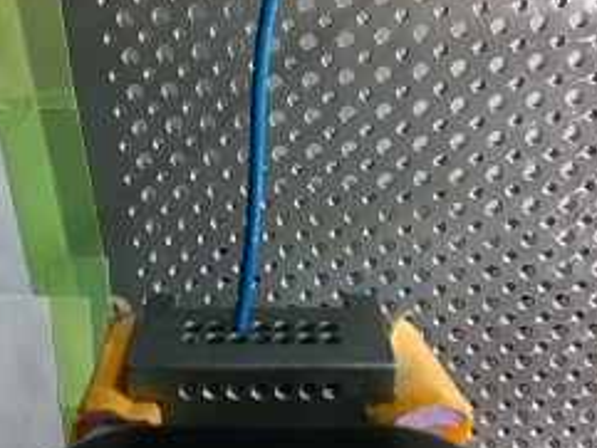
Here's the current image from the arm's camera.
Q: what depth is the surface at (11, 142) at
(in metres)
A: 0.432m
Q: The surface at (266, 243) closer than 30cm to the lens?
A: no
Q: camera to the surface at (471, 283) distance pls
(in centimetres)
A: 45.4cm
